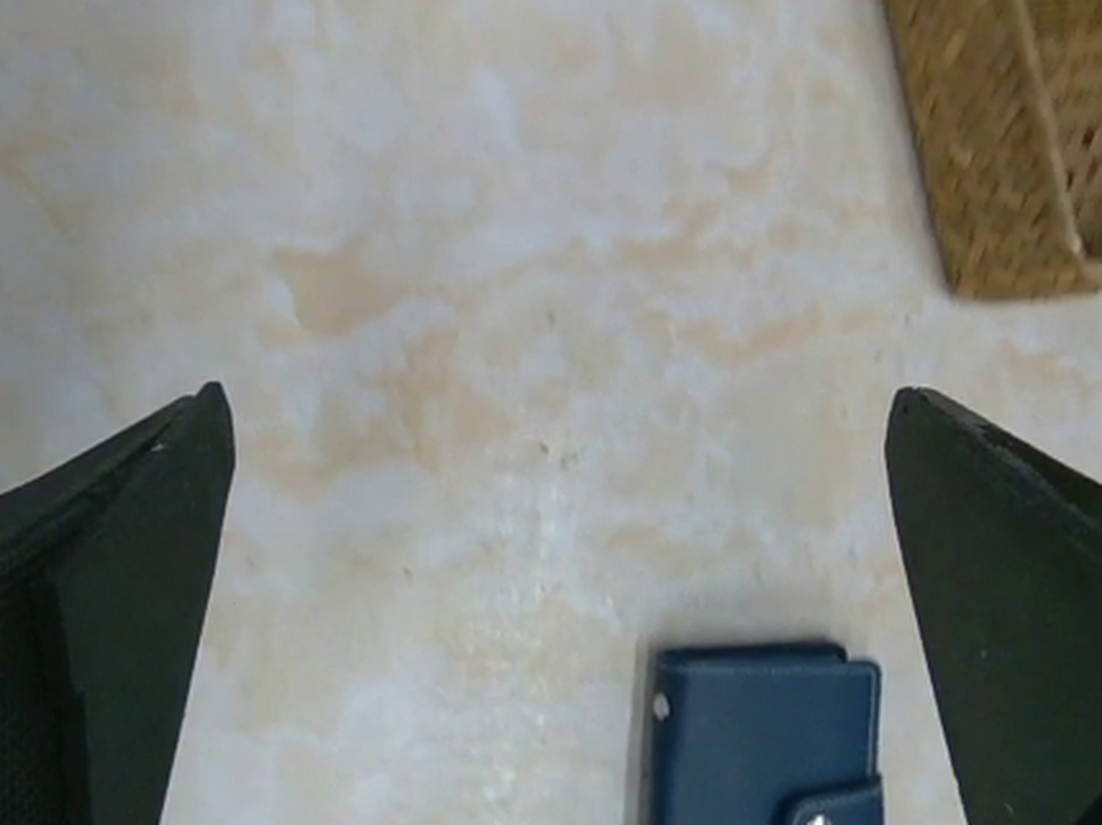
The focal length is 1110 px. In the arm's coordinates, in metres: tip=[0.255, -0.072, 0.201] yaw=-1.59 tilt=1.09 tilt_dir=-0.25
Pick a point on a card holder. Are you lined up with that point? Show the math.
Card holder: pixel (762, 723)
Where the gripper would land if it went straight down: (299, 442)
Gap right in the image ≈ 0.146 m
Gap up in the image ≈ -0.085 m
Image right, in the arm's axes = (cos(yaw), sin(yaw)) = (cos(-1.59), sin(-1.59)) = (-0.019, -1.000)
Image up, in the arm's axes = (-sin(yaw), cos(yaw)) = (1.000, -0.019)
Move = gap right × image right + gap up × image up = 0.146 × (-0.019, -1.000) + (-0.085) × (1.000, -0.019) = (-0.088, -0.144) m
Target = tip + move = (0.255, -0.072) + (-0.088, -0.144) = (0.167, -0.216) m
Length of the move = √((-0.088)² + (-0.144)²) = 0.169 m
Lined up (within 0.02 m)? 0.169 ≥ 0.02, so no
